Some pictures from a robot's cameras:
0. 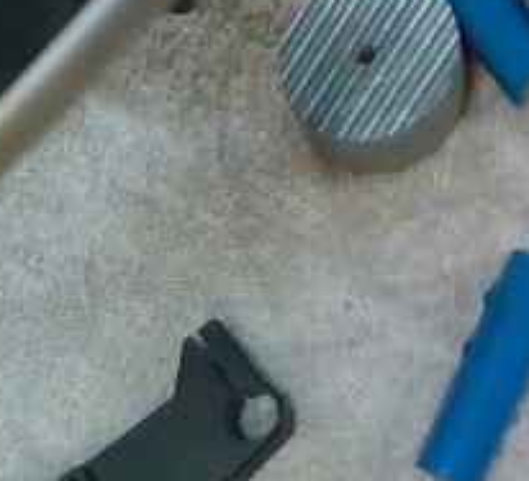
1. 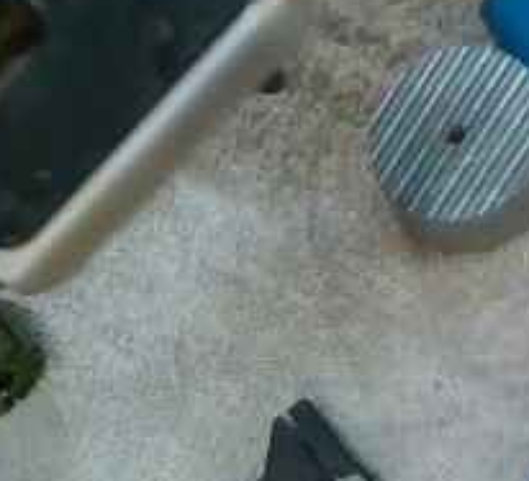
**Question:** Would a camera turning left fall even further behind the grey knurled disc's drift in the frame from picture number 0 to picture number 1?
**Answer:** yes

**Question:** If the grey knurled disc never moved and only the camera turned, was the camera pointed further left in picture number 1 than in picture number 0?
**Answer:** yes

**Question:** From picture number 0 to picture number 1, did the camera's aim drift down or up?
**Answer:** up

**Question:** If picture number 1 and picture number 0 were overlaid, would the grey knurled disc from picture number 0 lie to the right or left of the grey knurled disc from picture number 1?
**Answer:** left

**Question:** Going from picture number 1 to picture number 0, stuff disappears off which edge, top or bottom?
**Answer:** top

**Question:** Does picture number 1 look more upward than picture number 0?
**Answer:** yes

